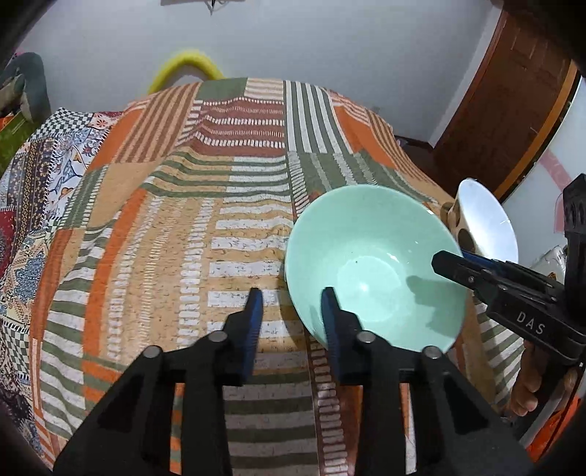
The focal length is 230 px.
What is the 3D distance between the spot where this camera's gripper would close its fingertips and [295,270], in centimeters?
1.7

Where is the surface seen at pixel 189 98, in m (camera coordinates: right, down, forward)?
(-0.225, -0.298, 0.378)

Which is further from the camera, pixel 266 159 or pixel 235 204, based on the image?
pixel 266 159

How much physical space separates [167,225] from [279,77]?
1.23 meters

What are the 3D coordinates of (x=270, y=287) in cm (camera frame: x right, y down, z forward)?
(-1.8, 3.9, 17.1)

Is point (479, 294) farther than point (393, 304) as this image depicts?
No

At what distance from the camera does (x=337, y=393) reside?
0.13m

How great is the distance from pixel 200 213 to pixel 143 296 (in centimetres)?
10.2

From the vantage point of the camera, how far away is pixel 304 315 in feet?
0.39

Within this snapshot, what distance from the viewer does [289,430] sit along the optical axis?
0.382 feet

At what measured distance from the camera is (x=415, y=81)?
1.20 meters

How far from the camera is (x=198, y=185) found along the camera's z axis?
0.825 ft

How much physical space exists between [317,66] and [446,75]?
1.17 metres

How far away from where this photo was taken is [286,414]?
124mm

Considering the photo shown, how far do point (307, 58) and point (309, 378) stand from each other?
4.538ft

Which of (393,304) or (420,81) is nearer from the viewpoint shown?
(393,304)

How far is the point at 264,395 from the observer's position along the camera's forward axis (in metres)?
0.13

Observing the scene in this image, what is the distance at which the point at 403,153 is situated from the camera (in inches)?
19.36

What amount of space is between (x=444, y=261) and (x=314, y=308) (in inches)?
4.07

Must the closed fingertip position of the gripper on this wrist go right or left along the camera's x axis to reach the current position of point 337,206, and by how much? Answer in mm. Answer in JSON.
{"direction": "right", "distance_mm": 34}

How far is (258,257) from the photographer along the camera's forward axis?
184 mm

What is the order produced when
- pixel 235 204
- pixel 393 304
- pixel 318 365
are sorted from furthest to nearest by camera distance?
pixel 235 204 → pixel 393 304 → pixel 318 365

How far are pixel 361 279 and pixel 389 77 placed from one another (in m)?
1.62

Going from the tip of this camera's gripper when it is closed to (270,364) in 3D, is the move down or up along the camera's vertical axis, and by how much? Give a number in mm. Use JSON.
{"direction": "down", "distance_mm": 57}

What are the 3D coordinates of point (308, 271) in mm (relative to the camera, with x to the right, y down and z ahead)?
(10, 24, 154)

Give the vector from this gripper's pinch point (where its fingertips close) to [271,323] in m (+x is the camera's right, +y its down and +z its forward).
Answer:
(-0.017, 0.029, 0.028)

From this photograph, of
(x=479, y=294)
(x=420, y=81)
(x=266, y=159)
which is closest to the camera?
(x=479, y=294)
